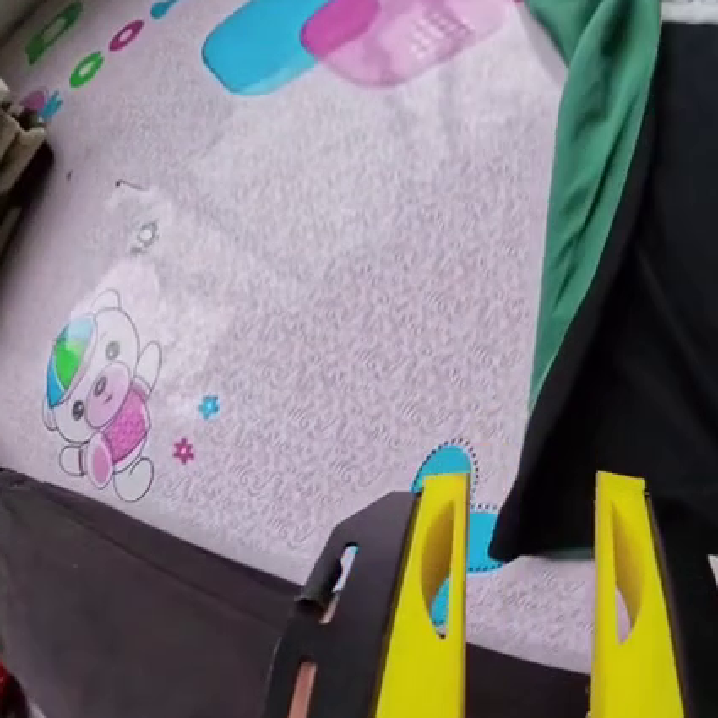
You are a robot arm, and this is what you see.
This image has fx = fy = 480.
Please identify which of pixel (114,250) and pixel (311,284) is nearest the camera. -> pixel (311,284)
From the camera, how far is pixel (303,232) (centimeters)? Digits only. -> 27.3
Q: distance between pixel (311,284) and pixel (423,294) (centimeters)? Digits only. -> 6.1
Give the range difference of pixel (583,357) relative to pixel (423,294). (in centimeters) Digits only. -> -3.7
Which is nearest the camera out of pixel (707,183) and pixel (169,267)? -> pixel (707,183)
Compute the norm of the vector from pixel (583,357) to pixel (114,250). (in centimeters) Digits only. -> 30.2
